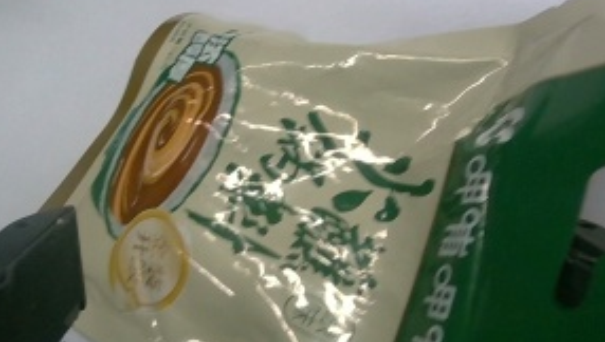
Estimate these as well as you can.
From the camera, how far is the green header at column 523, row 294?
(A) 89 cm
(B) 20 cm
(C) 10 cm
(D) 42 cm
-> C
Quick one: depth of the pouch at column 282, row 207?
(A) 18 cm
(B) 13 cm
-> B
Tell me how far into the scene the surface at column 30, row 167 sits, measured from the camera.
(A) 18 cm
(B) 32 cm
(C) 57 cm
(D) 10 cm
-> A
Find the real distance, not the image one, between the surface at column 244, row 30 and the pouch at column 282, row 207.
(A) 3 cm
(B) 7 cm
-> B
depth check: the surface at column 244, row 30 beyond the surface at column 354, row 319?
(A) Yes
(B) No
-> A
Length of the straight line joining the surface at column 510, row 248 and the green header at column 523, row 294?
(A) 2 cm
(B) 1 cm
-> B
